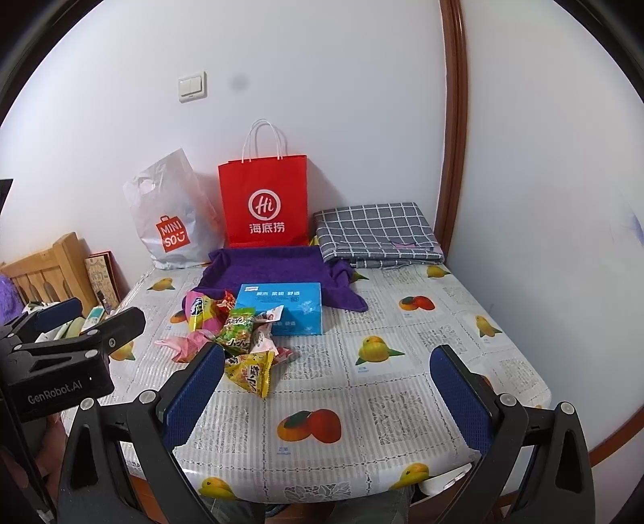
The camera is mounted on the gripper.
### From this vantage point, how far off is the surface at (405,480)?
1) 0.141 m 2) 0.208 m
2) 0.208 m

### Say whether the surface at (348,335) sits closer to the lens than the surface at (283,175) does.
1) No 2) Yes
2) Yes

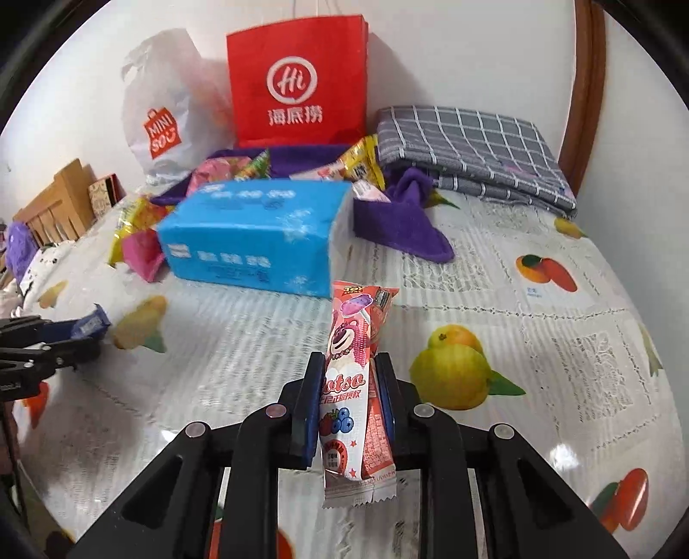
### From this vantage point, how far off is the surface at (398,233)?
1) 0.067 m 2) 0.125 m 3) 0.429 m 4) 0.231 m
4) 0.231 m

### Say whether the surface at (484,391) sits closer to the lens than the surface at (448,348) does.
1) Yes 2) No
1) Yes

